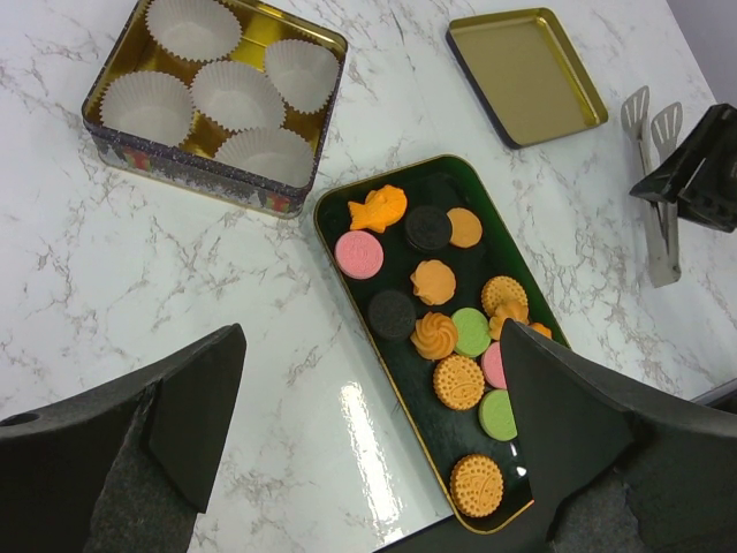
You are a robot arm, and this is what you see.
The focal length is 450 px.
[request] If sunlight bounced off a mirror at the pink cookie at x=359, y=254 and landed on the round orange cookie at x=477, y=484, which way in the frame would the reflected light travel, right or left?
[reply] right
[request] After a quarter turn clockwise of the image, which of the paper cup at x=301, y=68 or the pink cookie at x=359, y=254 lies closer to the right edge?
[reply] the paper cup
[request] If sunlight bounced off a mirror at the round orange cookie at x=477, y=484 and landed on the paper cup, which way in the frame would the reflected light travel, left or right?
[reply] left
